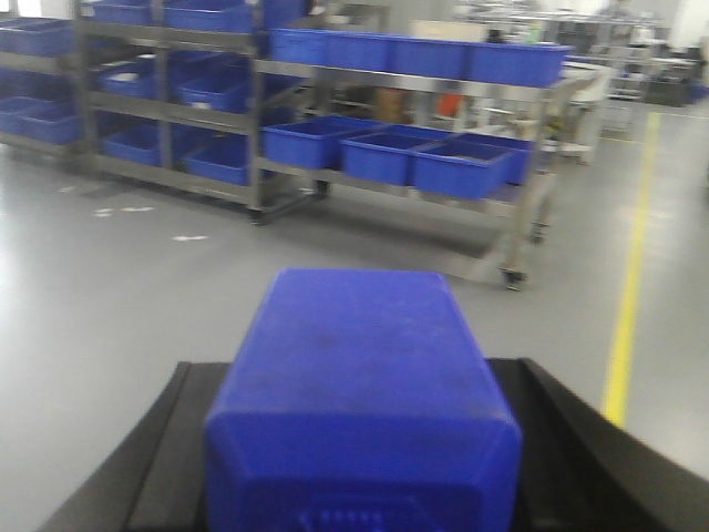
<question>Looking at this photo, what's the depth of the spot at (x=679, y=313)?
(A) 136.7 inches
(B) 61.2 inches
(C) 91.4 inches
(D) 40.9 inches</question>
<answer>C</answer>
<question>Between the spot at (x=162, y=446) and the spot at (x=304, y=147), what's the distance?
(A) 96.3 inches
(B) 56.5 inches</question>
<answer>A</answer>
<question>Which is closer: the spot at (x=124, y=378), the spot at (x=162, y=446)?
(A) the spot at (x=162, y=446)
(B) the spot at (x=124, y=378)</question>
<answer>A</answer>
